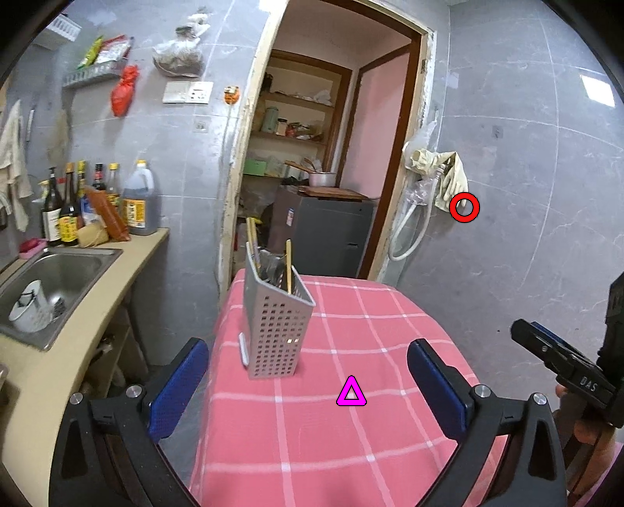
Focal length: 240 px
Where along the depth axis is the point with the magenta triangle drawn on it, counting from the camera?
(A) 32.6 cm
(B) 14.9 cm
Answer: (A) 32.6 cm
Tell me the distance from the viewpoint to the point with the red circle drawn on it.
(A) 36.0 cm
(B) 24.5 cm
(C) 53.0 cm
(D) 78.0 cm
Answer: (D) 78.0 cm
